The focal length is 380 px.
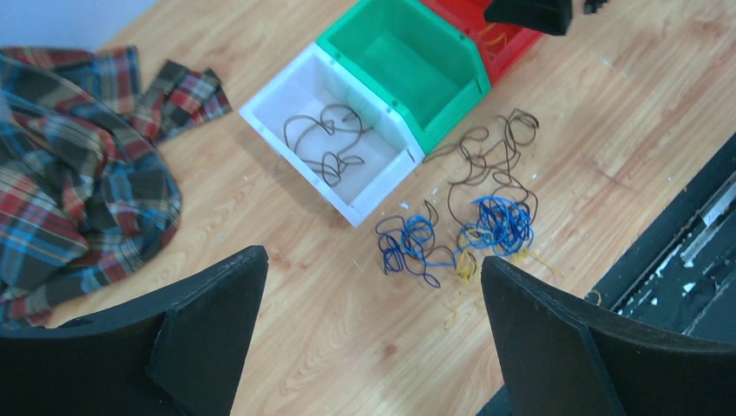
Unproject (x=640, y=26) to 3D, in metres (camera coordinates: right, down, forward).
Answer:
(0.361, -0.252, 0.502)

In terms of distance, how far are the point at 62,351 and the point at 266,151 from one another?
1.509ft

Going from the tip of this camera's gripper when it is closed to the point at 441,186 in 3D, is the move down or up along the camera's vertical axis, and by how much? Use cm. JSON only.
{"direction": "up", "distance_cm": 5.0}

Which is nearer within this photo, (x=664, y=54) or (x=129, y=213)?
(x=129, y=213)

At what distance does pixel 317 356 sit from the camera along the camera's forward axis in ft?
1.429

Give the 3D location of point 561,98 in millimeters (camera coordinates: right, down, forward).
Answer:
(244, -148, 486)

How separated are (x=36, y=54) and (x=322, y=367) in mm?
543

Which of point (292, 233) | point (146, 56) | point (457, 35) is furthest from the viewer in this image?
point (146, 56)

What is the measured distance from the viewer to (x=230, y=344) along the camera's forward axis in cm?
11.5

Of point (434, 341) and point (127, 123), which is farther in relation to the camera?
point (127, 123)

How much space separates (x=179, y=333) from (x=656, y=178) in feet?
1.795

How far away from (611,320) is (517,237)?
1.262ft

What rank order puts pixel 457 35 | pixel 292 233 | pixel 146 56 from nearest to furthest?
pixel 457 35, pixel 292 233, pixel 146 56

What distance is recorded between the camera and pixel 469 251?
45.1cm

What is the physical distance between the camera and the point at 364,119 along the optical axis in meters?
0.477

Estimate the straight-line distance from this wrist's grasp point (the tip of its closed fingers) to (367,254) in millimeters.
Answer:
310

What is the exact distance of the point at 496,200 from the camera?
0.461 m

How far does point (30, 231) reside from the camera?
0.425 m

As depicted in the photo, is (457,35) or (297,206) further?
(297,206)

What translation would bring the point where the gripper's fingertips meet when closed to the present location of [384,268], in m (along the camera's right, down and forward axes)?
(0.013, 0.049, 0.300)

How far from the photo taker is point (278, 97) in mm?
438

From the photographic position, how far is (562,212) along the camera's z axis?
0.456 metres

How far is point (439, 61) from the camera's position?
1.568ft

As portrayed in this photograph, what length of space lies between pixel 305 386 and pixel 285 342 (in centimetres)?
5.5

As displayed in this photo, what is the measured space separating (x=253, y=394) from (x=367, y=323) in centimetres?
15.5

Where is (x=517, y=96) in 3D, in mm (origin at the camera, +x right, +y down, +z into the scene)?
(188, -151, 489)

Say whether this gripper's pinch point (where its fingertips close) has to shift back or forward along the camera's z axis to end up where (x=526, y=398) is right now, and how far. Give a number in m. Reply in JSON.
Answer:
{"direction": "back", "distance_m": 0.047}
